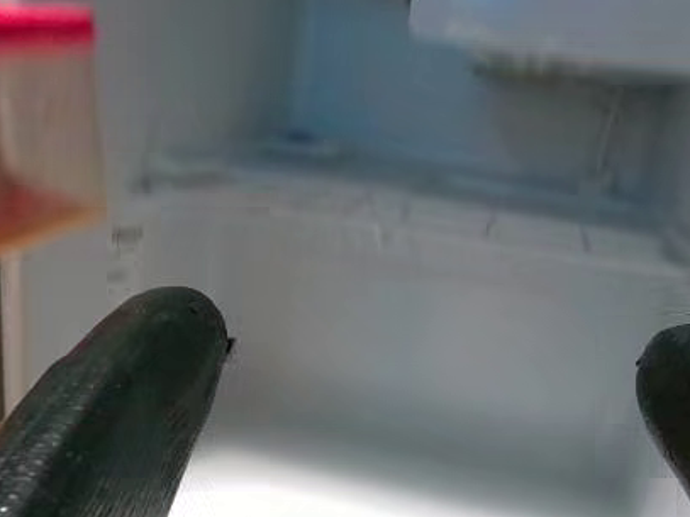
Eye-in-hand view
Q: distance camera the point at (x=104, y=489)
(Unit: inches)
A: Looks like 2.6 inches.
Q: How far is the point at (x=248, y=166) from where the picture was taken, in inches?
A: Somewhere near 18.9 inches.
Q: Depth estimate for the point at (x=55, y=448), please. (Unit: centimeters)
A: It's roughly 6.2 centimeters from the lens.
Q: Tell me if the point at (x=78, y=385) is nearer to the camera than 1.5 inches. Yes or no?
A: No
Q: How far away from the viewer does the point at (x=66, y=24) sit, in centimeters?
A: The depth is 19.3 centimeters.
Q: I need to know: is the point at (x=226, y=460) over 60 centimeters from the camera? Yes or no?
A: No
